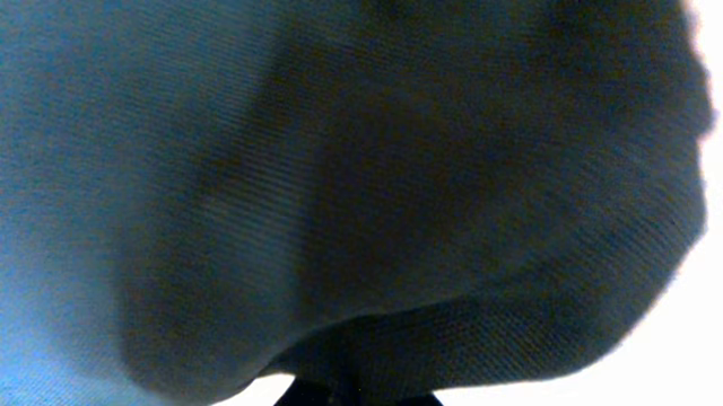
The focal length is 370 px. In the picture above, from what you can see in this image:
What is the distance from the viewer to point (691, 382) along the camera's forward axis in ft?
0.32

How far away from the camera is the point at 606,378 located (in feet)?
0.33

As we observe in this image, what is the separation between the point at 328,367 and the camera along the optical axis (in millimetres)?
65

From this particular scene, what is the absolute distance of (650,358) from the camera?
0.10 m

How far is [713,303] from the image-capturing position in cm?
8.6

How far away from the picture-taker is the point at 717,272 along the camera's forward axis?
0.272 feet

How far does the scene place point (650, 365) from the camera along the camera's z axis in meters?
0.10

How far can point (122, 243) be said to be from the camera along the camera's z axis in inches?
3.41
